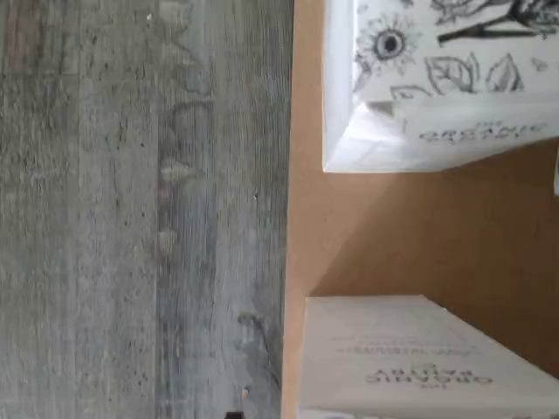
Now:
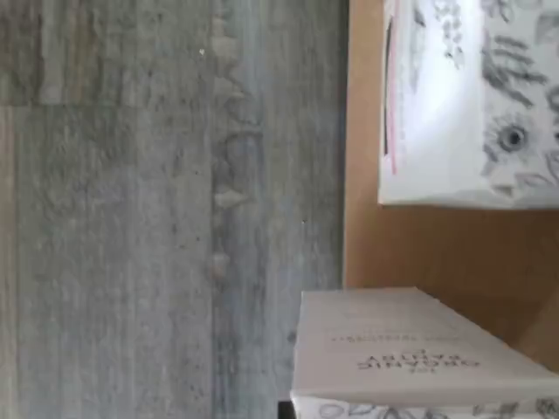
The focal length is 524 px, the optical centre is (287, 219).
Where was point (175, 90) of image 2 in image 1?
[120, 57]
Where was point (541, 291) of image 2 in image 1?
[496, 267]
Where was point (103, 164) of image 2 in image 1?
[43, 135]
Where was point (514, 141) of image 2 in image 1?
[390, 48]
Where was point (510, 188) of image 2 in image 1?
[390, 106]
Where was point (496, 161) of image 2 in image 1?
[369, 72]
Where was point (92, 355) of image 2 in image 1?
[30, 337]
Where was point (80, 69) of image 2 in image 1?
[21, 35]
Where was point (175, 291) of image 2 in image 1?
[118, 269]
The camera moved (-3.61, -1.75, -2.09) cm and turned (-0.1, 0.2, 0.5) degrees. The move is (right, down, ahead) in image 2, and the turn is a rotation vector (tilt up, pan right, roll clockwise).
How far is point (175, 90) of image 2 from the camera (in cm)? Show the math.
In image 1: (120, 57)
Lens distortion: small
Corrected for the turn = (120, 57) rotated by (0.1, -0.2, -0.5) degrees = (116, 57)
Parallax in x = 116 - 175 = -59 px
Pixels from centre = 116 - 287 = -171 px
Depth = (focal length × move right - pixels from centre × move ahead) / parallax = (524 × (-3.61) - (-171) × (-2.09)) / (-59) = (-1891.64 - 357.39) / (-59) = -2249.03 / (-59) = 38.1 cm
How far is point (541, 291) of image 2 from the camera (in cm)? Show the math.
In image 1: (496, 267)
Lens distortion: small
Corrected for the turn = (496, 267) rotated by (0.1, -0.2, -0.5) degrees = (494, 264)
Parallax in x = 494 - 541 = -47 px
Pixels from centre = 494 - 287 = 207 px
Depth = (focal length × move right - pixels from centre × move ahead) / parallax = (524 × (-3.61) - 207 × (-2.09)) / (-47) = (-1891.64 - (-432.63)) / (-47) = -1459.01 / (-47) = 31.0 cm
